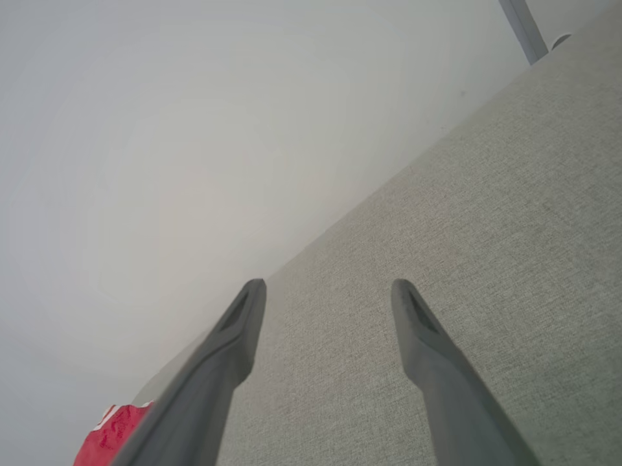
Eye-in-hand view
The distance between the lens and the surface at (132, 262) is 672 mm.
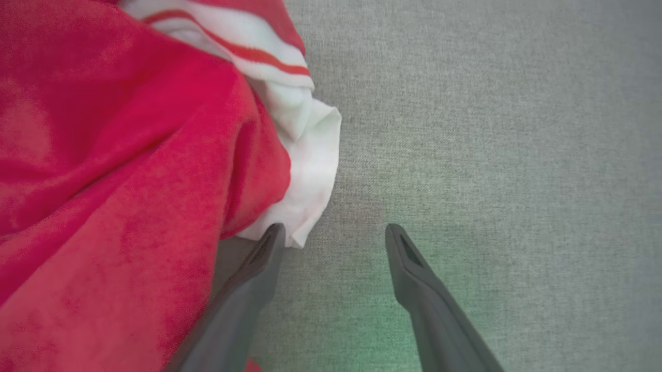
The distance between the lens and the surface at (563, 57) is 160 mm.
